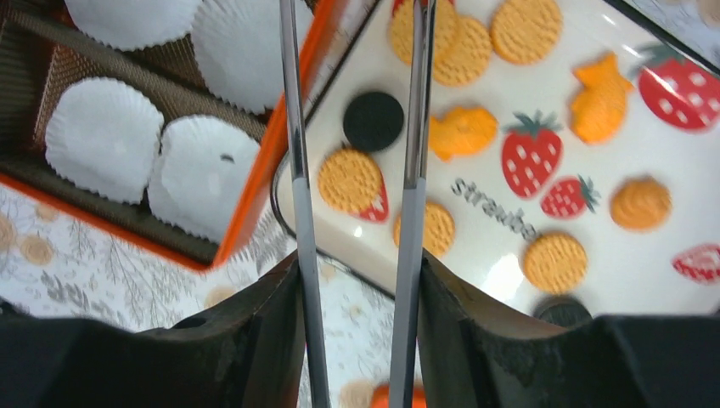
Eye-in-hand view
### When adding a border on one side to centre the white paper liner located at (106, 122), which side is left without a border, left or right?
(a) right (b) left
(a)

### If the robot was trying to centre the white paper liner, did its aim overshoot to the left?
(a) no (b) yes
(a)

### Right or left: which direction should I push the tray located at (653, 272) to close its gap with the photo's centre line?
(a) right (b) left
(b)

